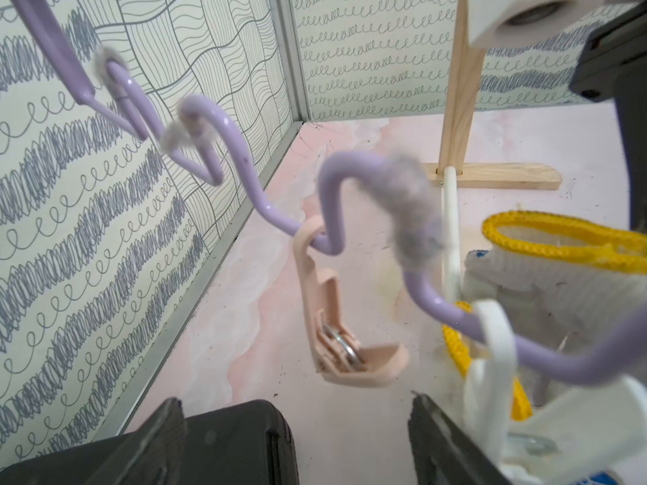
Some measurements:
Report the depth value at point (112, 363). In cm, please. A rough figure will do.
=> 27 centimetres
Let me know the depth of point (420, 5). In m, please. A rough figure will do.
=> 0.51 metres
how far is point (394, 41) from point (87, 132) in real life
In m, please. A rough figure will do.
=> 0.51 metres
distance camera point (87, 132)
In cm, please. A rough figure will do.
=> 23 centimetres
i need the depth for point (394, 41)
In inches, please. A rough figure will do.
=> 22 inches
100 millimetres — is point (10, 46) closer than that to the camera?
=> no
